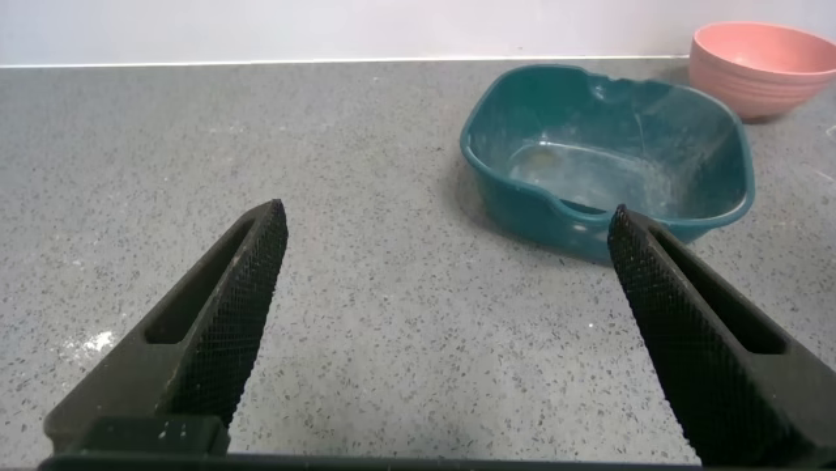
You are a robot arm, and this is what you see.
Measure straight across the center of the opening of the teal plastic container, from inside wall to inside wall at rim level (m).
0.21
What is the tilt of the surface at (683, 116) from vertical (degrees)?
18
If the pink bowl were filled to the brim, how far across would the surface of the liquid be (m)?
0.13
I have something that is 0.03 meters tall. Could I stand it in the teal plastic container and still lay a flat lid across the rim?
yep
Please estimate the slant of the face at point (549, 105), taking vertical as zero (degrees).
15
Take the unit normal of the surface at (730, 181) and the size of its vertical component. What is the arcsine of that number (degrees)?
8
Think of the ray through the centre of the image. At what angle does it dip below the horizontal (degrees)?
46
